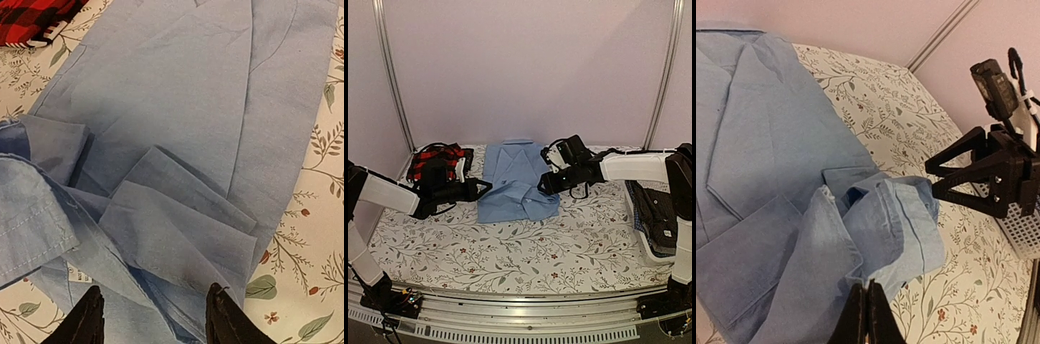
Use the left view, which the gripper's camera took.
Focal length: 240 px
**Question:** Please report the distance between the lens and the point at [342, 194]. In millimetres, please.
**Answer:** 166 millimetres

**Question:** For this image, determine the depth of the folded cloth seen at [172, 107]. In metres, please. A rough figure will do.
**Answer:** 0.19 metres

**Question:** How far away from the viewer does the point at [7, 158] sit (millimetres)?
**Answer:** 112 millimetres

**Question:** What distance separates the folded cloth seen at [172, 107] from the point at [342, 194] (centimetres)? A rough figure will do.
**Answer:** 16 centimetres

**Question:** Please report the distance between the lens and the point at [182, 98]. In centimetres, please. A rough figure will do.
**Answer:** 19 centimetres

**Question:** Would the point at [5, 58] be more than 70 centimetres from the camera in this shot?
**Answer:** No

